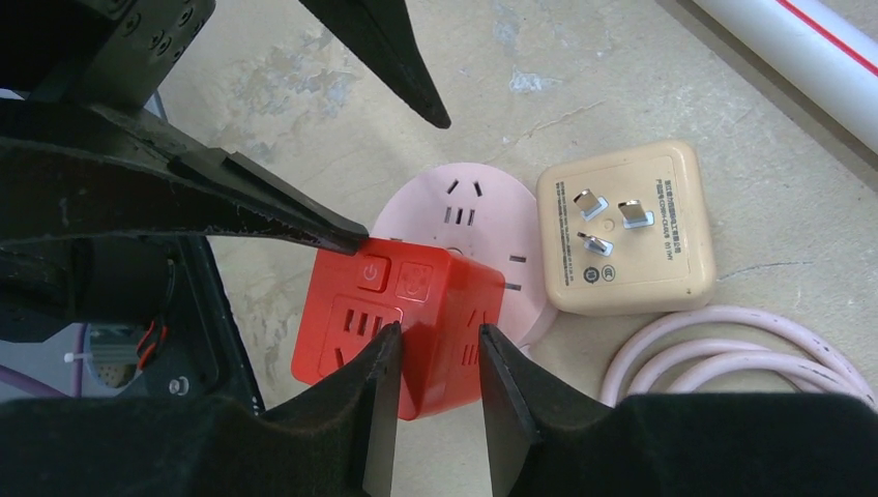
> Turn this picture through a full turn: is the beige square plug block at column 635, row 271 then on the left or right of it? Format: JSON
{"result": "right"}
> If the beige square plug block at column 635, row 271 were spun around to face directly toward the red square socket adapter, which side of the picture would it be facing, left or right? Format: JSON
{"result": "left"}
